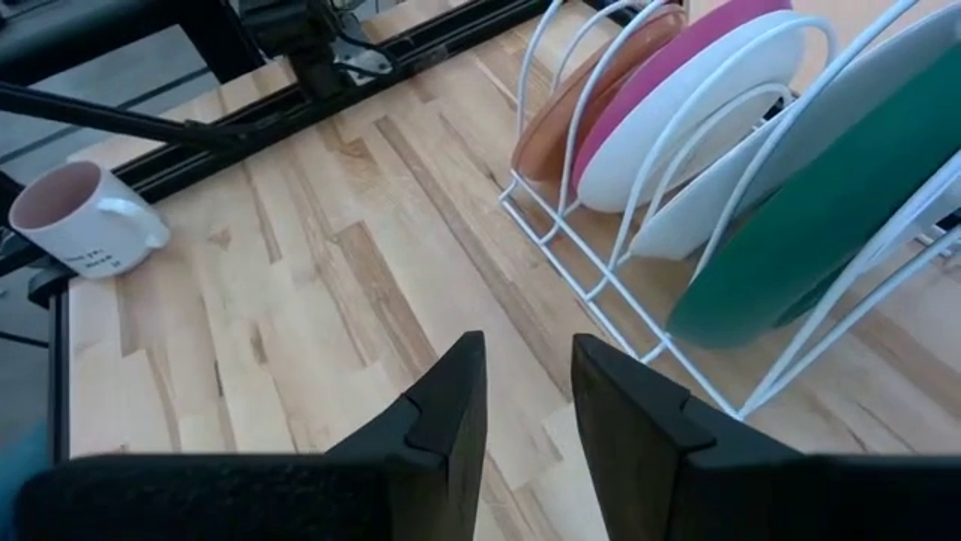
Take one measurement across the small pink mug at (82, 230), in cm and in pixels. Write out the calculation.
Real span ≈ 10.1 cm
Edge pixels: (59, 260), (122, 182)
Span in the image = sqrt((122 - 59)^2 + (260 - 182)^2) = 100 px
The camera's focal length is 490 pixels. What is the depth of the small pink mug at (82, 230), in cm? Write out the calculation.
Depth = focal length * real span / span in the image = 490 * 10.1 / 100 = 49.5 cm
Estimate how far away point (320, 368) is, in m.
0.43
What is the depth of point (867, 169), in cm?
18.6
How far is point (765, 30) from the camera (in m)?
0.29
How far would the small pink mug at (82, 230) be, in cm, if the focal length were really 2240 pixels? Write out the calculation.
Depth = focal length * real span / span in the image = 2240 * 10.1 / 100 = 226.2 cm
